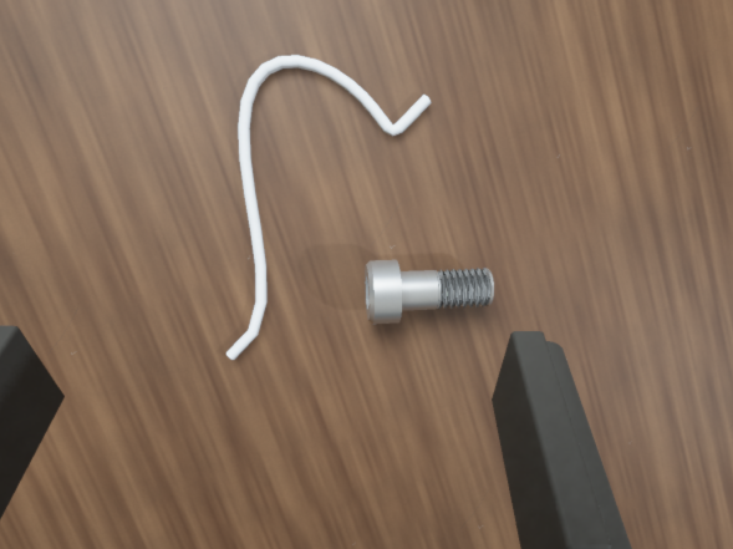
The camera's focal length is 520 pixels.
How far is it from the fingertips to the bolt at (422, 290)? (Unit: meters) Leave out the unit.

0.137

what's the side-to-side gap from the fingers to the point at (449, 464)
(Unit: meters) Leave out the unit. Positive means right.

0.064

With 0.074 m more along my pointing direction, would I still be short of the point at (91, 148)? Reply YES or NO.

YES

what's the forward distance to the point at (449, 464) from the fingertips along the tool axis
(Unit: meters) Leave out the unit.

0.070

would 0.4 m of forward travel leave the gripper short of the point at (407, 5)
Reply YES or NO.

NO

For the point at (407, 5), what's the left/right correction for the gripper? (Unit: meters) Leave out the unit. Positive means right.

0.039

